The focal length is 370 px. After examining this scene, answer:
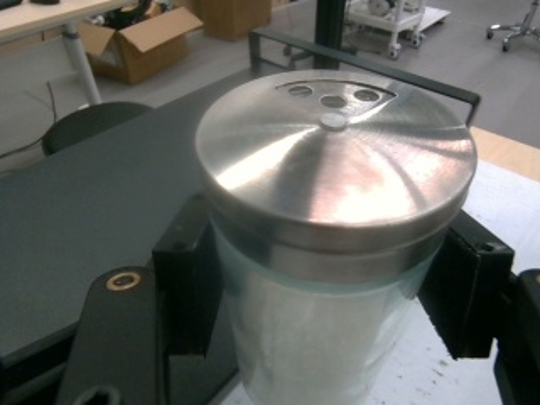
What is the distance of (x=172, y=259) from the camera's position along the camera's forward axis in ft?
0.23

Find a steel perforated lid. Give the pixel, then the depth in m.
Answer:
(334, 156), 0.051 m

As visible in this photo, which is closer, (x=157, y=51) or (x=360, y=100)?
(x=360, y=100)

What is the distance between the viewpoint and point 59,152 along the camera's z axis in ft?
0.83

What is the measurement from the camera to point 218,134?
0.06 meters

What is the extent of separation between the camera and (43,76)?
151.7cm

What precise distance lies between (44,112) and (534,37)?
3438mm

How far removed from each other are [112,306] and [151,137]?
0.729 feet

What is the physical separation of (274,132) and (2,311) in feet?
0.57

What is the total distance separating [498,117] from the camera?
1920 millimetres

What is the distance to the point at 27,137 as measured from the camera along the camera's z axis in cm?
185.0

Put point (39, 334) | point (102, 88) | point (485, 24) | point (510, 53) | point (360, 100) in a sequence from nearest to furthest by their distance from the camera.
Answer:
1. point (360, 100)
2. point (39, 334)
3. point (102, 88)
4. point (510, 53)
5. point (485, 24)

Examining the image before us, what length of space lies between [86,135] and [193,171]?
875 mm

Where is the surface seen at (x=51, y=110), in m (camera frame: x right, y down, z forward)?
(-1.200, -0.506, 2.031)

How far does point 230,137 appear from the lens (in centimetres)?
5.5

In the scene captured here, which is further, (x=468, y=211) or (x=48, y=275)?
(x=468, y=211)

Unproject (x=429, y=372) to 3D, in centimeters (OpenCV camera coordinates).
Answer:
(12.8, 13.6, 28.8)

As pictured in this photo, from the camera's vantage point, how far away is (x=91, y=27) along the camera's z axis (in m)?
1.93
